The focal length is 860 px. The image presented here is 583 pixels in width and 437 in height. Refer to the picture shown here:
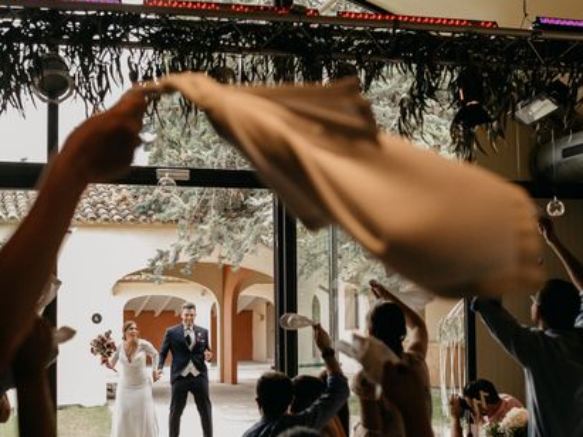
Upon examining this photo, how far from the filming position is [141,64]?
556cm

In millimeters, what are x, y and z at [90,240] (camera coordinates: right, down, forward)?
(-2588, 281, 10932)

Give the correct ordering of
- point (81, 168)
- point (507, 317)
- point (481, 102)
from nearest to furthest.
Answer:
point (81, 168) → point (507, 317) → point (481, 102)

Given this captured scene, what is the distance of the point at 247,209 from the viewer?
986cm

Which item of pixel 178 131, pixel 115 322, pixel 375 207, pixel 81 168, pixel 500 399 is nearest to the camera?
pixel 375 207

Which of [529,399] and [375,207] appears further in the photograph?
[529,399]

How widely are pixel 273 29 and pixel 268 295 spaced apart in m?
17.8

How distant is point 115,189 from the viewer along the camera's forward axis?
11252 millimetres

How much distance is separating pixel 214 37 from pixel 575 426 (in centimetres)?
341

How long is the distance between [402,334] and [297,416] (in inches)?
19.5

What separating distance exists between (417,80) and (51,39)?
2.42 metres

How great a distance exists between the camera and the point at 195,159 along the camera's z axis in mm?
8003

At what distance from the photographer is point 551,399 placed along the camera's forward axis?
3.11 meters

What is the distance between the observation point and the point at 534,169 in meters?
9.64

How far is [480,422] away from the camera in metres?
4.61

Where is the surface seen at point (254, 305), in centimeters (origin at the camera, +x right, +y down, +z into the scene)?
(-111, 263, 2582)

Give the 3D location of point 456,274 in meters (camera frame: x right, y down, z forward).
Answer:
(0.13, 0.04, 0.68)

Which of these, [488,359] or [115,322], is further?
[115,322]

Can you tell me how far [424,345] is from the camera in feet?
9.21

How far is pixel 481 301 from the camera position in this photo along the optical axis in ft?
9.66

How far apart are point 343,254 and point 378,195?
297 inches

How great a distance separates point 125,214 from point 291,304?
12.7 feet
